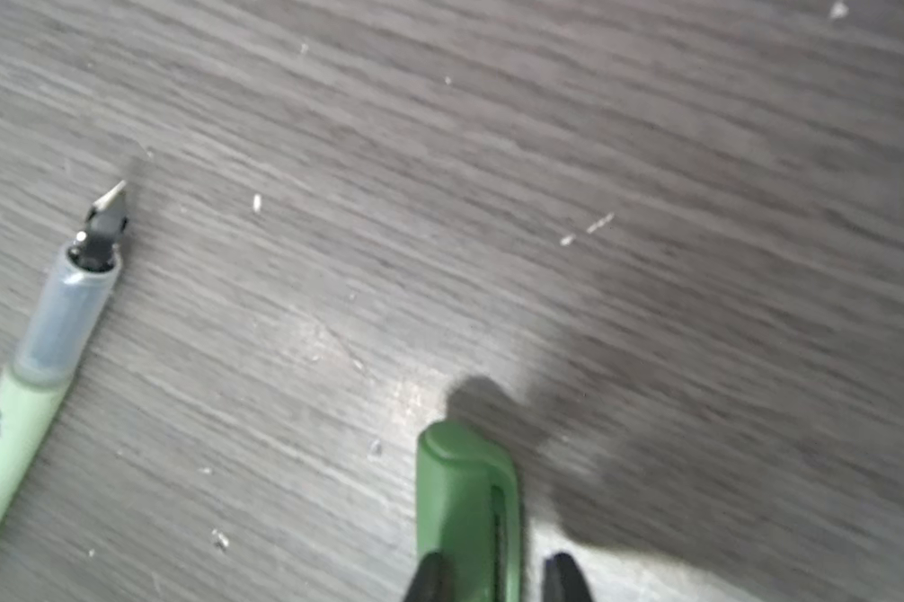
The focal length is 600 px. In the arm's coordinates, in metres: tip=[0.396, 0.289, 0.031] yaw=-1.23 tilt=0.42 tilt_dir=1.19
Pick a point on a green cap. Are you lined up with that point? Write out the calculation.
Green cap: pixel (465, 485)
Going straight down, the gripper lands at: (507, 551)
Gap right in the picture ≈ -0.006 m
Gap up in the picture ≈ 0.011 m
Picture right, in the arm's axes = (cos(yaw), sin(yaw)) = (cos(-1.23), sin(-1.23)) = (0.334, -0.942)
Picture up, in the arm's axes = (-sin(yaw), cos(yaw)) = (0.942, 0.334)
Move = gap right × picture right + gap up × picture up = -0.006 × (0.334, -0.942) + 0.011 × (0.942, 0.334) = (0.008, 0.009) m
Target = tip + move = (0.396, 0.289) + (0.008, 0.009) = (0.404, 0.298) m
Distance to move = √(0.008² + 0.009²) = 0.012 m
Lined up (within 0.02 m)? 0.012 < 0.02, so yes
